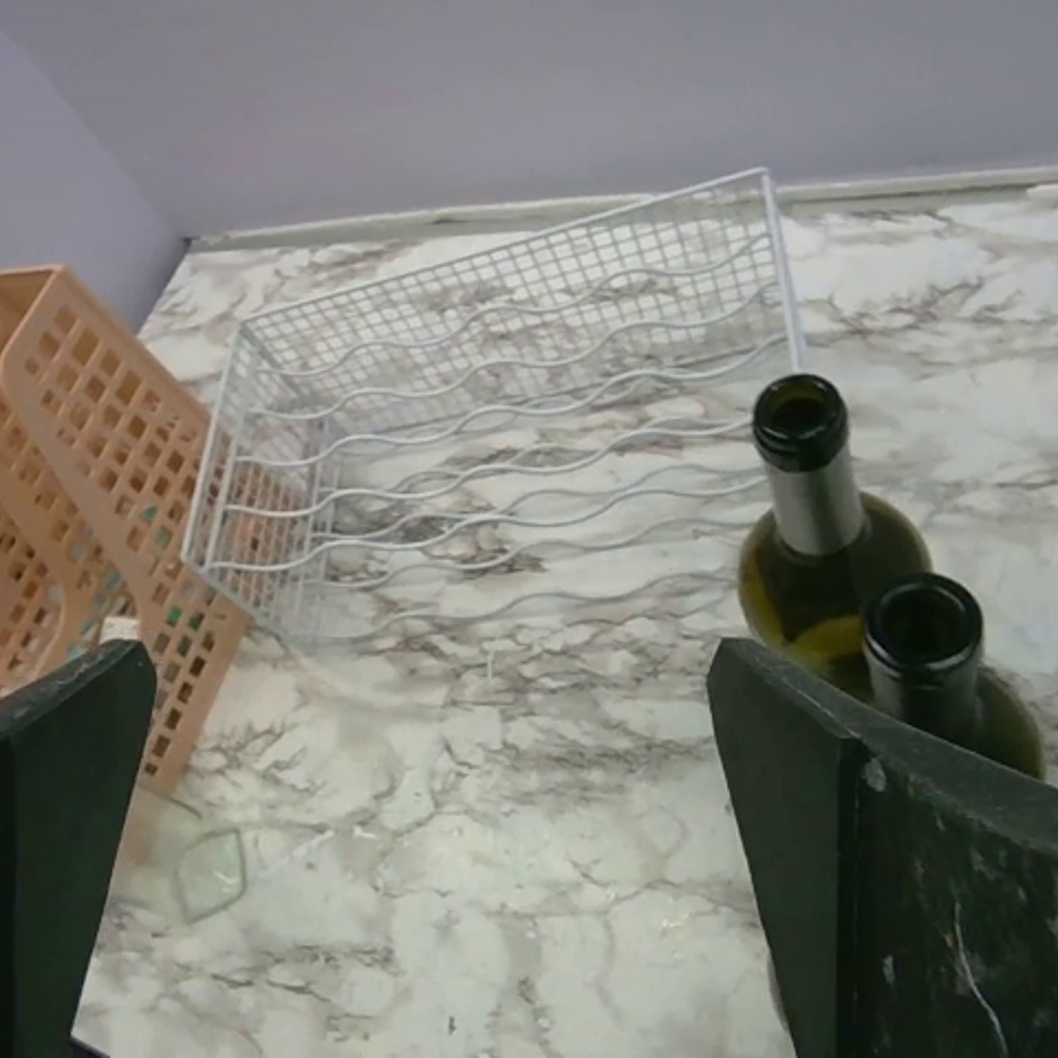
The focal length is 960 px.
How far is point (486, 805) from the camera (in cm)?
58.3
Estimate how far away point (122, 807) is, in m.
0.136
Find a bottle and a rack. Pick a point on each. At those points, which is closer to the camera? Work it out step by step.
Bottle: at (836, 545), depth ≈ 33.6 cm
Rack: at (479, 408), depth ≈ 75.5 cm
Compare the depths: 33.6 < 75.5
Closer: bottle
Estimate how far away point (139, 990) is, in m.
0.612
